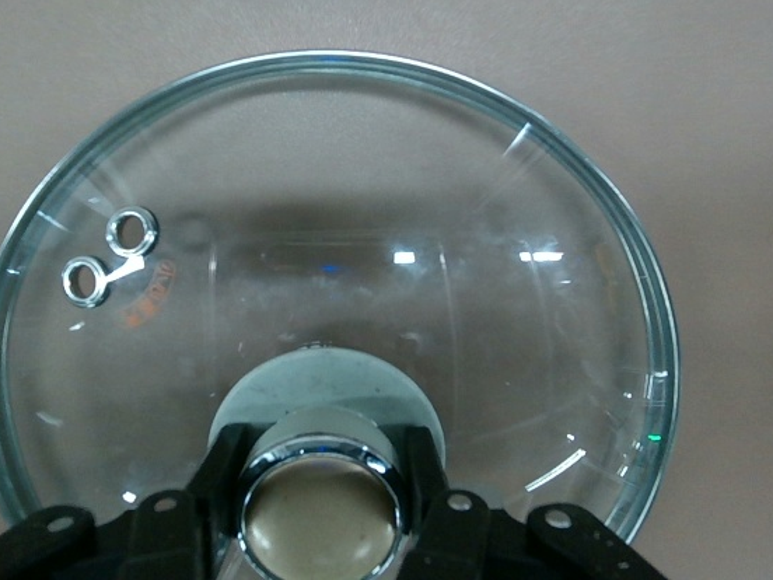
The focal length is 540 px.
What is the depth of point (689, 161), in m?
0.21
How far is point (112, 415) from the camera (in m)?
0.21
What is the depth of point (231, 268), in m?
0.21
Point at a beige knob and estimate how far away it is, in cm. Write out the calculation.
Position in the image: (318, 517)
Opposite edges: (244, 517), (394, 517)
Span in the image = 394 − 244 = 150 px
Actual span ≈ 3.5 cm
Depth = focal length × actual span ÷ span in the image = 540 × 3.5 ÷ 150 = 12.6 cm
